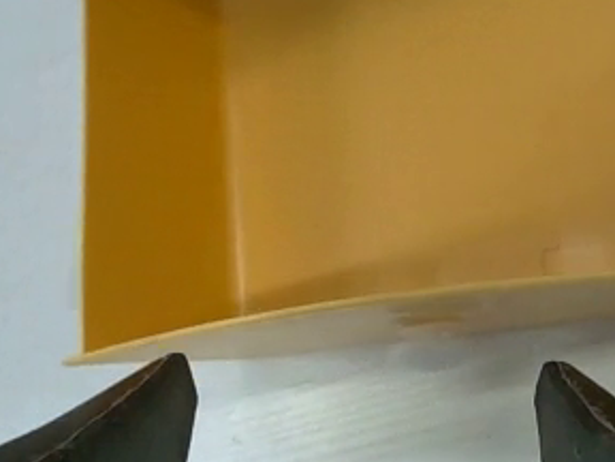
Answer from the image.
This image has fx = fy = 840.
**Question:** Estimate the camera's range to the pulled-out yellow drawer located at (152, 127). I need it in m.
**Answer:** roughly 0.254 meters

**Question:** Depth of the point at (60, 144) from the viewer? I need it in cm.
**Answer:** roughly 34.5 centimeters

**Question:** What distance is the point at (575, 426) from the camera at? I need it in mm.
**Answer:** roughly 118 millimeters

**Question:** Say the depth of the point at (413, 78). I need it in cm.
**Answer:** roughly 24.1 centimeters

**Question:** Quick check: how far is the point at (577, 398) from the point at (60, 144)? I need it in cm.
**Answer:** roughly 27.0 centimeters

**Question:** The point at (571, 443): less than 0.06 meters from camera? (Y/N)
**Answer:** N

